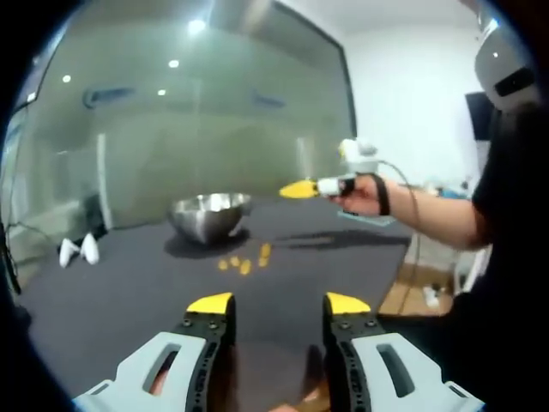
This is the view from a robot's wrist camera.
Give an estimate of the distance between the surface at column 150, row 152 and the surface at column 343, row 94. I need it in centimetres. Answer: about 151.9cm
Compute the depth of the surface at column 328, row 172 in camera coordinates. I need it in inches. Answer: about 49.8in
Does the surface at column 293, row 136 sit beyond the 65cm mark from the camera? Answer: yes
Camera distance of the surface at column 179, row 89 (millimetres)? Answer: about 548mm
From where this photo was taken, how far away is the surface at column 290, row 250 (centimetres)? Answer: about 33.4cm
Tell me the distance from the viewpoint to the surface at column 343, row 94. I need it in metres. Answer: about 1.304m
